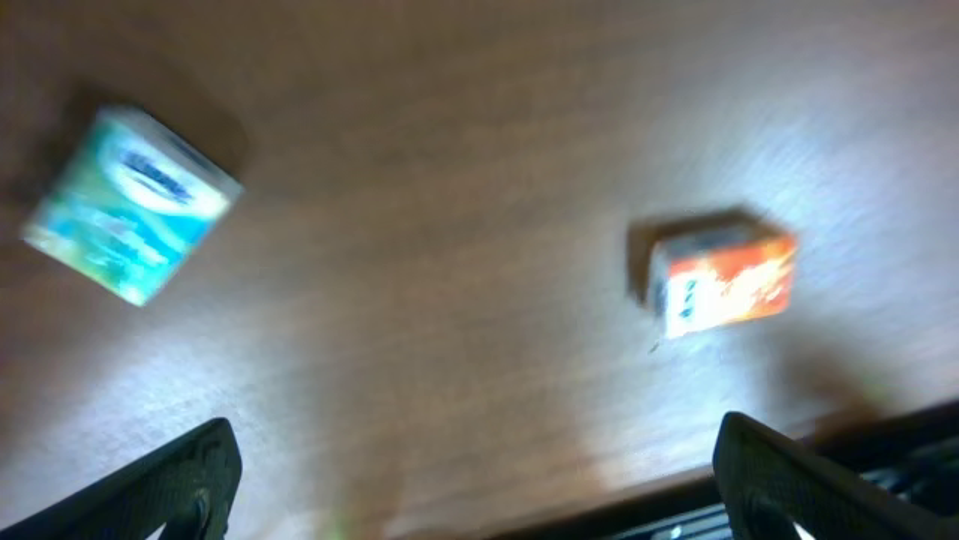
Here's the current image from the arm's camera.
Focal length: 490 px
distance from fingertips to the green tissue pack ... 194 mm
